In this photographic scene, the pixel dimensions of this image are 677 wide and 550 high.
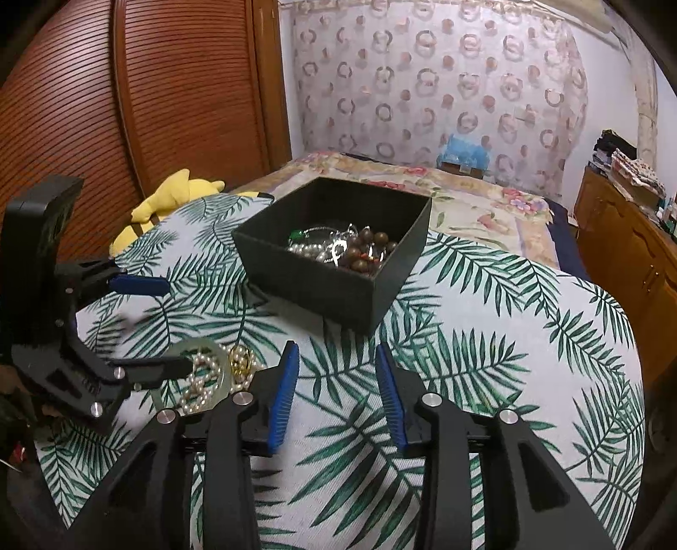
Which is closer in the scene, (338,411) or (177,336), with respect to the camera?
(338,411)

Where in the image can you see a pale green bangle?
(204, 351)

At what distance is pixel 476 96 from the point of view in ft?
4.197

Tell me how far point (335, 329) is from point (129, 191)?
994 mm

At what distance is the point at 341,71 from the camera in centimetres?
153.9

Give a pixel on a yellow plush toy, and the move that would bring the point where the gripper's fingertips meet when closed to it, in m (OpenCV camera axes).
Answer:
(170, 199), offset (-0.459, -0.273, 0.454)

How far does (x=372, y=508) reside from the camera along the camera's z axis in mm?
99

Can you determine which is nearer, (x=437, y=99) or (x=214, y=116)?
(x=214, y=116)

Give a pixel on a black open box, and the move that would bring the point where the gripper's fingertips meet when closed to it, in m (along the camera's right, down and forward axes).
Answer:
[339, 291], offset (0.001, -0.033, 0.037)

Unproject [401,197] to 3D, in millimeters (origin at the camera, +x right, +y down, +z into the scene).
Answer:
(61, -83, 231)

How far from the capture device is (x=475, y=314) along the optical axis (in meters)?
0.188

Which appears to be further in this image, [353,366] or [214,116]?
[214,116]

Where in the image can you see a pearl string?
[198,385]

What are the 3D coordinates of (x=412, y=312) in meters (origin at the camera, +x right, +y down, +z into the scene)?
(0.059, 0.021, 0.197)

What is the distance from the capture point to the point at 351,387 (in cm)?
15.6

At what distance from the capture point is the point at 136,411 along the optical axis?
13.9 centimetres

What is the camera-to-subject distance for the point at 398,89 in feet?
4.885

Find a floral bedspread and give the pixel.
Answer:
(465, 199)

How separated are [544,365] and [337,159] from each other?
1.402m

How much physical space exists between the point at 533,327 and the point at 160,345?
0.319m

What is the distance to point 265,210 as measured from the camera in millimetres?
221

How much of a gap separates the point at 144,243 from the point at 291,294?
301mm
